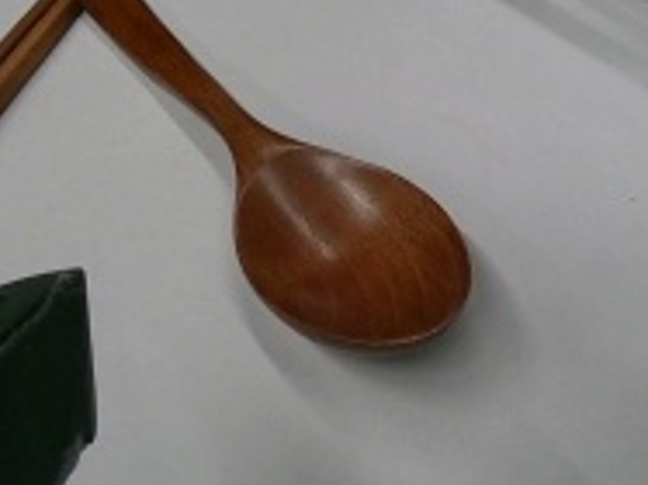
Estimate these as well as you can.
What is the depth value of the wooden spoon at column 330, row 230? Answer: Roughly 0.15 m.
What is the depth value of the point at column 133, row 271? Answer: Roughly 0.18 m.
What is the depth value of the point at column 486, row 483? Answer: Roughly 0.13 m.
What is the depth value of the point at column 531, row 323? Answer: Roughly 0.15 m.
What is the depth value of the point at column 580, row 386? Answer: Roughly 0.14 m.
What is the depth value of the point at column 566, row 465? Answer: Roughly 0.13 m.
